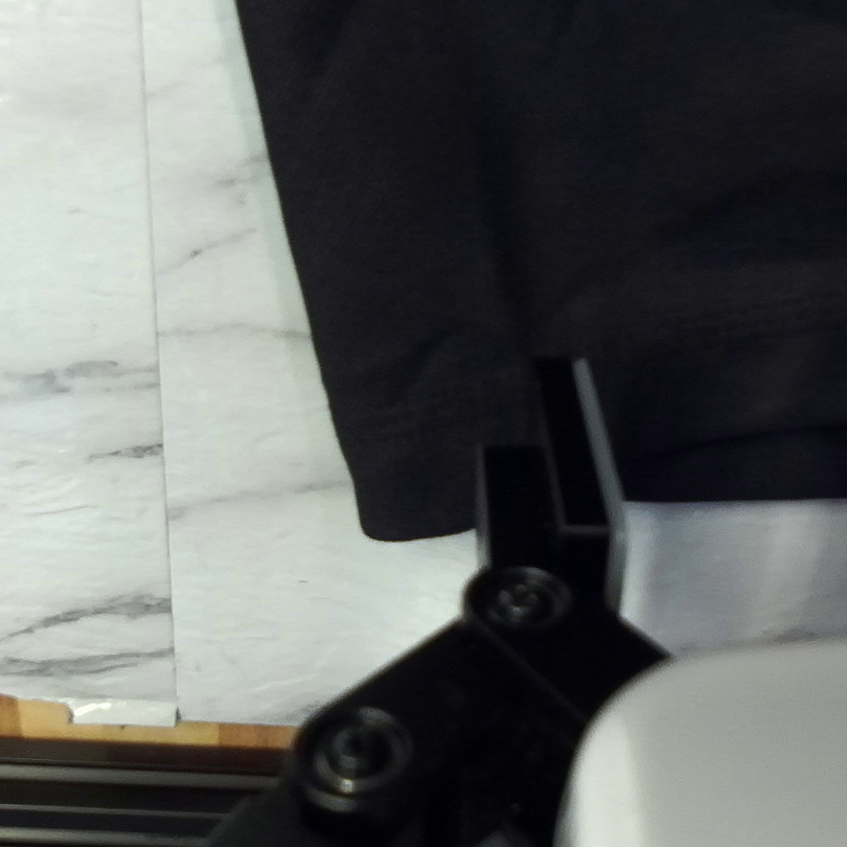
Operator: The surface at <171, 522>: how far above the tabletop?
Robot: about 0.0 centimetres
